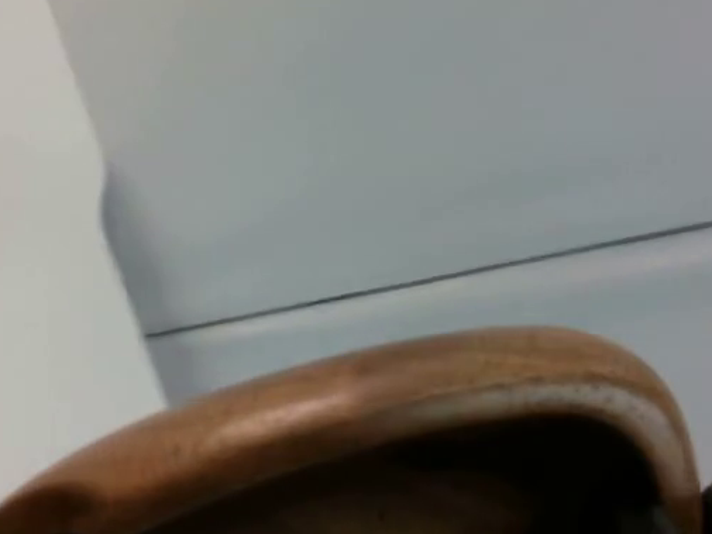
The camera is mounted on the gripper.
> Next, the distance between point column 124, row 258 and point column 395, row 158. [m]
Somewhere around 0.217m.
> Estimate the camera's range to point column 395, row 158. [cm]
55.3cm, roughly.
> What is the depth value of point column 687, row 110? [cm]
It's about 50.5cm away.
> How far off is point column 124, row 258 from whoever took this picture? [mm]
Roughly 627mm.
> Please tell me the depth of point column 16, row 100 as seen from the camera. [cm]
The camera is 54.3cm from point column 16, row 100.
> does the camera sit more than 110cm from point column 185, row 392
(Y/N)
N
